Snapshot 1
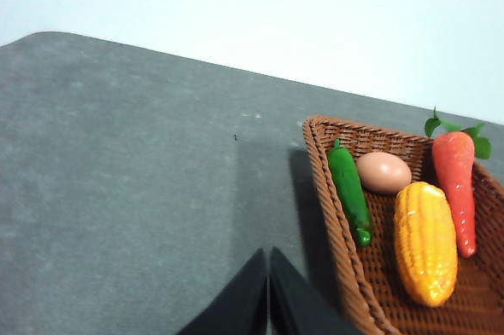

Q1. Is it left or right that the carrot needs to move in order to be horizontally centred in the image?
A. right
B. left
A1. B

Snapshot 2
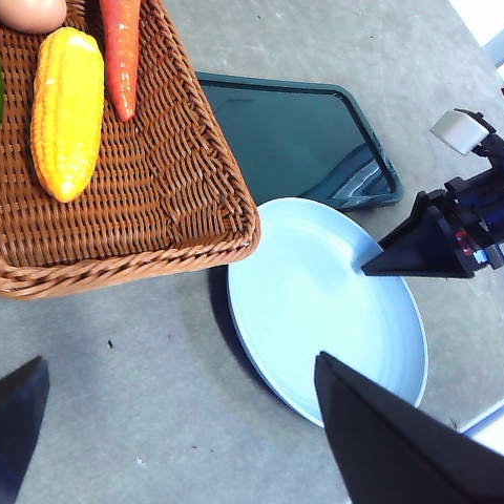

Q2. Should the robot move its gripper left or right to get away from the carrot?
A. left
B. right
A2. B

